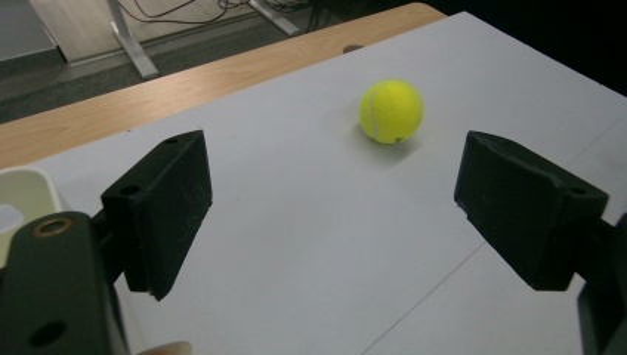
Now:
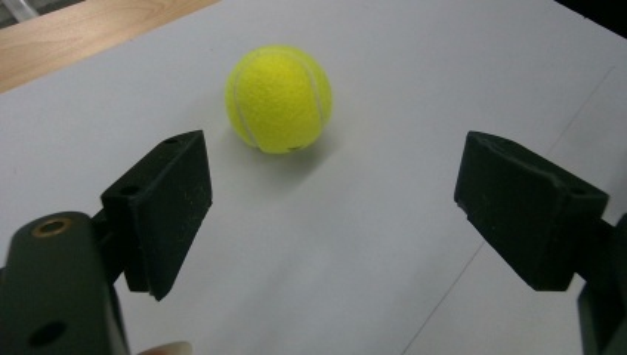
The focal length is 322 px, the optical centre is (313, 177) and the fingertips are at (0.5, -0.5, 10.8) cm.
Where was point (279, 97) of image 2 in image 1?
[398, 105]
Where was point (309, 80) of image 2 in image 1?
[414, 99]
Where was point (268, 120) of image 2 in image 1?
[390, 118]
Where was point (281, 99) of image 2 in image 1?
[399, 107]
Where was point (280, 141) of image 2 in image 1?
[393, 131]
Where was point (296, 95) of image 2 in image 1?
[407, 105]
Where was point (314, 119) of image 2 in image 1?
[414, 121]
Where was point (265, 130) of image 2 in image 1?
[386, 124]
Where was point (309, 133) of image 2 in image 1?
[410, 130]
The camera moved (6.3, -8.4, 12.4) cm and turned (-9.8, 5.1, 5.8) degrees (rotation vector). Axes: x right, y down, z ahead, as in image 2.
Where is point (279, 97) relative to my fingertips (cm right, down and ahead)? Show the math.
In image 1: (398, 105)
Lens distortion: small
With the camera's turn undone = (398, 105) rotated by (9.8, -5.1, -5.8) degrees = (361, 39)
Disparity in x = 361 - 279 = 82 px
Pixels from centre = 361 - 313 = 48 px
Depth = (focal length · move right - pixels from centre · move ahead) / disparity = (322 · 6.3 - 48 · 12.4) / 82 = (2028.6 - 595.2) / 82 = 1433.4 / 82 = 17.5 cm
Right of the camera = (x - centre x) · depth / focal length = (279 - 313) · 17.5 / 322 = -1.8 cm
Down from the camera = (y - centre y) · depth / focal length = (97 - 177) · 17.5 / 322 = -4.3 cm
From the fingertips = (right, down, depth) - fingertips = (-1.8, -4.3, 17.5) - (0.5, -0.5, 10.8) = (-2.3, -3.8, 6.7) cm
If I closed now, would that point be between the fingertips? no
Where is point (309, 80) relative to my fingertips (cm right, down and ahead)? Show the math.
In image 1: (414, 99)
Lens distortion: small
With the camera's turn undone = (414, 99) rotated by (9.8, -5.1, -5.8) degrees = (377, 31)
Disparity in x = 377 - 309 = 68 px
Pixels from centre = 377 - 313 = 64 px
Depth = (focal length · move right - pixels from centre · move ahead) / disparity = (322 · 6.3 - 64 · 12.4) / 68 = (2028.6 - 793.6) / 68 = 1235 / 68 = 18.2 cm
Right of the camera = (x - centre x) · depth / focal length = (309 - 313) · 18.2 / 322 = -0.2 cm
Down from the camera = (y - centre y) · depth / focal length = (80 - 177) · 18.2 / 322 = -5.5 cm
From the fingertips = (right, down, depth) - fingertips = (-0.2, -5.5, 18.2) - (0.5, -0.5, 10.8) = (-0.7, -5.0, 7.4) cm
If I closed now, would that point be between the fingertips? no
